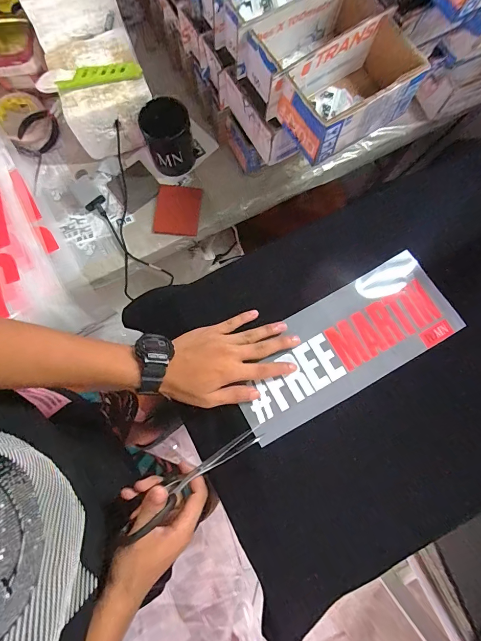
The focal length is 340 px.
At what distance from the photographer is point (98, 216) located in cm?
60.7

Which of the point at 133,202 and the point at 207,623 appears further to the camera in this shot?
the point at 207,623

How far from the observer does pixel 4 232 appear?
59.6 cm

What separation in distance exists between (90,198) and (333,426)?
0.573 meters

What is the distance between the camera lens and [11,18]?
57.4cm

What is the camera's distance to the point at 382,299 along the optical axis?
452 mm

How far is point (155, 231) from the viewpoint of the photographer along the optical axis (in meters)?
0.600

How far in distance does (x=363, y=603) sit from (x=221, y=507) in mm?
510

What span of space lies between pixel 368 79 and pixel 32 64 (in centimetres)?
55.3

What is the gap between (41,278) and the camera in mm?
576

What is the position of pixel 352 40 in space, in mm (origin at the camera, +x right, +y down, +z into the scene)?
(140, -348, 418)

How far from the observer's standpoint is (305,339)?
1.444 ft

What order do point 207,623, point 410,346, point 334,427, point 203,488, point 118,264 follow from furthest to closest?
point 207,623
point 118,264
point 334,427
point 410,346
point 203,488

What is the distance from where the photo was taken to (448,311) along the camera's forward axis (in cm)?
44.7

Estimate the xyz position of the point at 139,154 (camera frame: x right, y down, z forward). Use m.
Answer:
(-0.192, -0.314, 0.637)

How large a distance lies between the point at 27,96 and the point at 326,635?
1608mm

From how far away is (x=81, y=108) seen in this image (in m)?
0.524

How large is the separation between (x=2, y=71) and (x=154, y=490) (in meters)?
0.737

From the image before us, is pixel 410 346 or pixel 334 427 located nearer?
pixel 410 346

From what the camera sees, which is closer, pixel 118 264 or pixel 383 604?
pixel 118 264

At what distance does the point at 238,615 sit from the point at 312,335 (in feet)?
3.824

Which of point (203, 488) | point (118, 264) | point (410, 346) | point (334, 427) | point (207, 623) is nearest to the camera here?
point (203, 488)

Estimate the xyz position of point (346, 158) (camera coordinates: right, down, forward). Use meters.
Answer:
(0.199, -0.307, 0.639)
